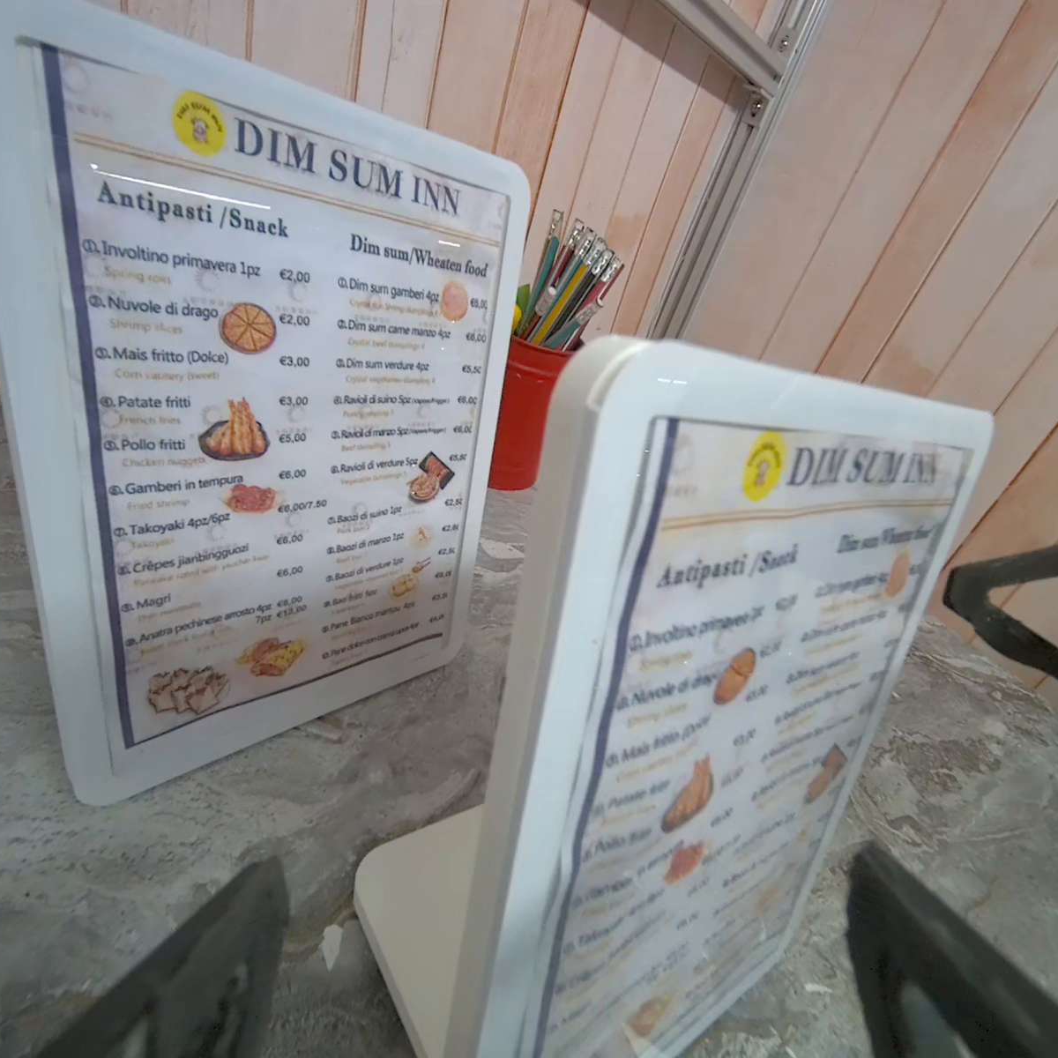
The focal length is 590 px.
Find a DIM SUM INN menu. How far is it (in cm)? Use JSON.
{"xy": [283, 270], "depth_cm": 17.6}
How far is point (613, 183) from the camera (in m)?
0.650
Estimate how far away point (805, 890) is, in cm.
22.7
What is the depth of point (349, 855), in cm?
22.6
